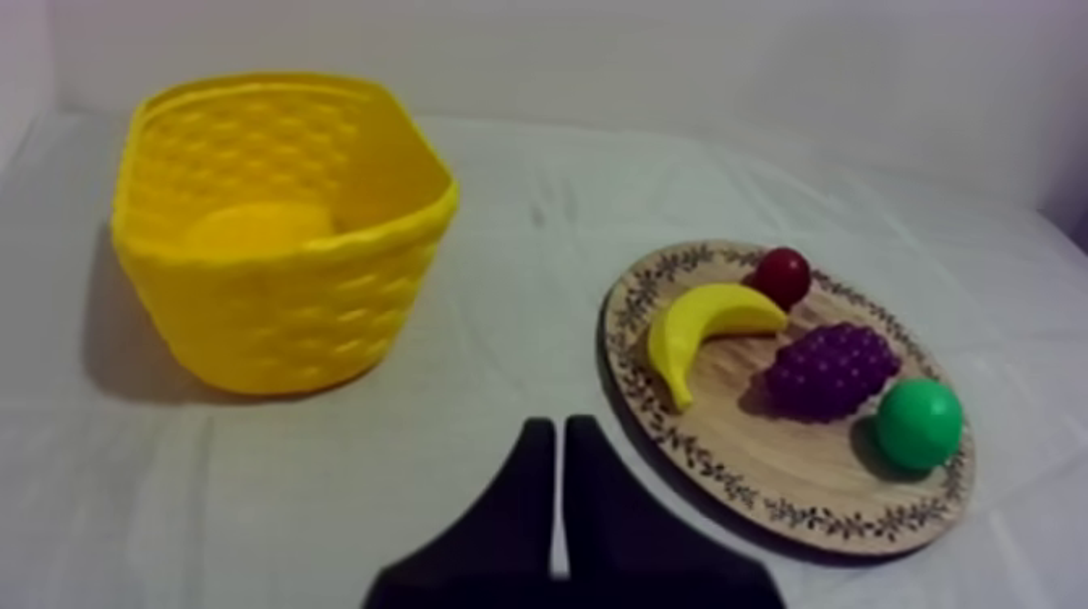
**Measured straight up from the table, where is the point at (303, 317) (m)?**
0.070

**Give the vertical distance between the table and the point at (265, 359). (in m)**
0.040

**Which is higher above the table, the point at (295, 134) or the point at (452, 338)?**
point at (295, 134)

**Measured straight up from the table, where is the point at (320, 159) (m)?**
0.042

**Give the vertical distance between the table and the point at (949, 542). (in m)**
0.000

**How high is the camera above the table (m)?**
0.284

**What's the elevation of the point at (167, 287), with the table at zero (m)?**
0.096

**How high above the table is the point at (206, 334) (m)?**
0.062

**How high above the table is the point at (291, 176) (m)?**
0.027

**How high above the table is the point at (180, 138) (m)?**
0.076

